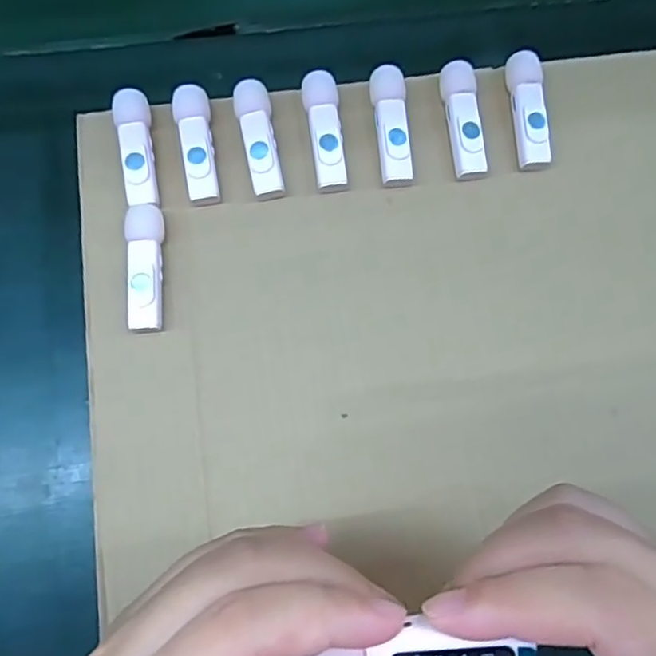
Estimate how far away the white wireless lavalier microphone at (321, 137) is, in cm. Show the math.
Opposite edges: (314, 70), (336, 190)
Physical span across the view ≈ 6.6 cm
Span in pixels = √((336 − 314)² + (190 − 70)²) = 122 px
Focal length ≈ 620 px
Depth = focal length × physical span ÷ span in pixels = 620 × 6.6 ÷ 122 = 33.5 cm
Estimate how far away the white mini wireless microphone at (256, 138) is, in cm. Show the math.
Opposite edges: (248, 78), (267, 197)
Physical span across the view ≈ 6.5 cm
Span in pixels = √((267 − 248)² + (197 − 78)²) = 121 px
Depth = focal length × physical span ÷ span in pixels = 620 × 6.5 ÷ 121 = 33.3 cm
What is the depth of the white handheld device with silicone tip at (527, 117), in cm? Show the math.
Opposite edges: (519, 51), (538, 168)
Physical span across the view ≈ 6.4 cm
Span in pixels = √((538 − 519)² + (168 − 51)²) = 119 px
Depth = focal length × physical span ÷ span in pixels = 620 × 6.4 ÷ 119 = 33.3 cm
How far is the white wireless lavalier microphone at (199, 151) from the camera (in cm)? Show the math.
Opposite edges: (188, 83), (203, 204)
Physical span across the view ≈ 6.5 cm
Span in pixels = √((203 − 188)² + (204 − 83)²) = 122 px
Depth = focal length × physical span ÷ span in pixels = 620 × 6.5 ÷ 122 = 33.0 cm
